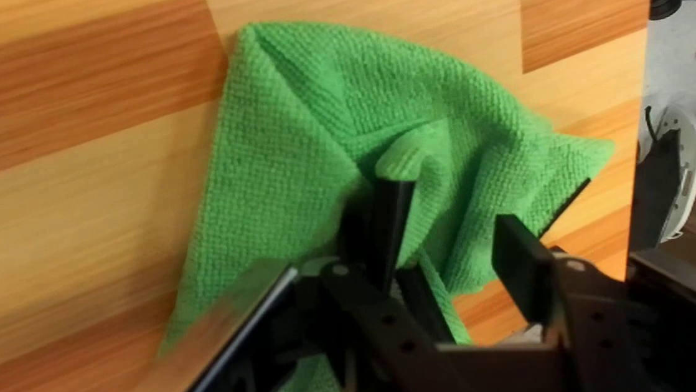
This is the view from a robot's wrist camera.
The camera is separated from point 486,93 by 15.4 centimeters.
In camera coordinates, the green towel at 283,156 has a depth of 14.4 centimeters.
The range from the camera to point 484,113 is 15.7 centimeters.
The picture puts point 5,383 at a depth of 16.2 centimeters.
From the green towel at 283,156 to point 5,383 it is 12.7 centimeters.
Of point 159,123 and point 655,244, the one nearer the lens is point 159,123.
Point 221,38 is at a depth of 14.0 centimeters.
